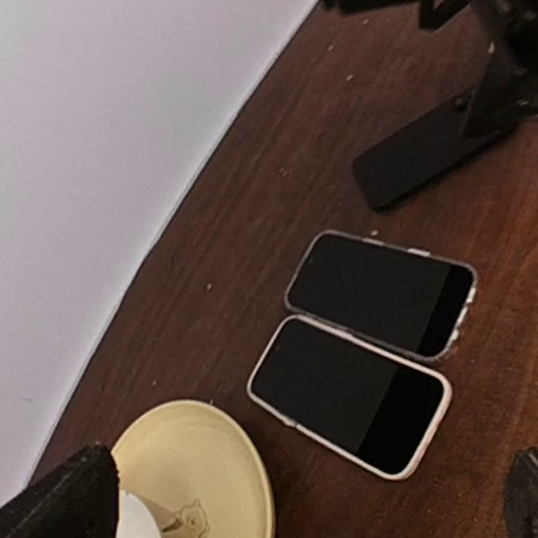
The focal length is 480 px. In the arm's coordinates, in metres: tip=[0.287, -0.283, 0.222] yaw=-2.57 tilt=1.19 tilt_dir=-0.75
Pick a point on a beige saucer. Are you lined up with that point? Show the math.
Beige saucer: at (185, 457)
Where the gripper would land, going straight down: (502, 522)
Error right in the picture ≈ -0.244 m
Error up in the picture ≈ 0.069 m
Picture right, in the arm's axes = (cos(yaw), sin(yaw)) = (cos(-2.57), sin(-2.57)) = (-0.841, -0.541)
Picture up, in the arm's axes = (-sin(yaw), cos(yaw)) = (0.541, -0.841)
Move = error right × picture right + error up × picture up = -0.244 × (-0.841, -0.541) + 0.069 × (0.541, -0.841) = (0.243, 0.074) m
Target = tip + move = (0.287, -0.283) + (0.243, 0.074) = (0.530, -0.209) m
Distance to move = √(0.243² + 0.074²) = 0.254 m
Lined up (within 0.02 m)? 0.254 ≥ 0.02, so no
